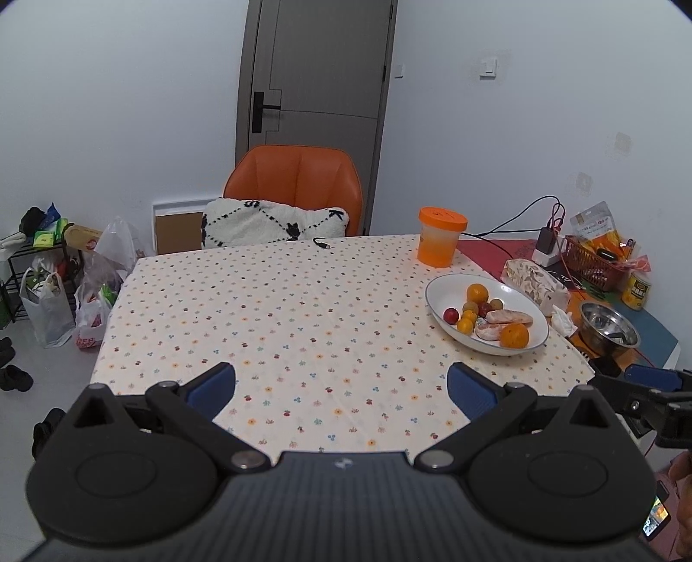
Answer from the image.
1. Which of these is closer to the viewer: pixel (370, 202) or pixel (383, 295)?
pixel (383, 295)
2. Which has the lower depth value, pixel (325, 205) or pixel (363, 160)?
pixel (325, 205)
3. What's the depth of pixel (459, 73) in this frame in cm?
115.9 cm
